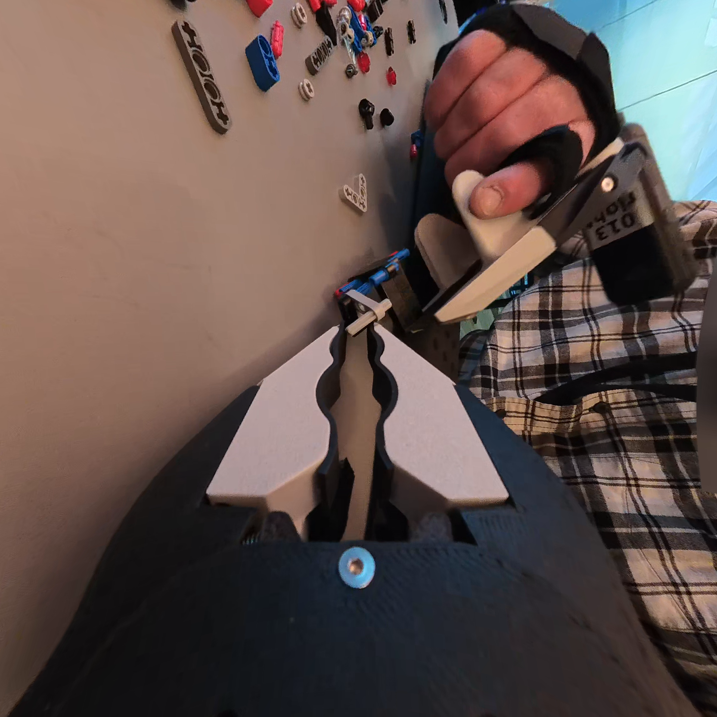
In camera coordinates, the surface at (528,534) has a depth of 57mm.
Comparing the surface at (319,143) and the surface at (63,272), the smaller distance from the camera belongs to the surface at (63,272).
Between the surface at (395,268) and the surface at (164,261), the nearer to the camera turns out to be the surface at (164,261).
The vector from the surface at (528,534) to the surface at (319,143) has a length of 185mm.
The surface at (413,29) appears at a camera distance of 274mm.
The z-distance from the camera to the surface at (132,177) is 86mm.
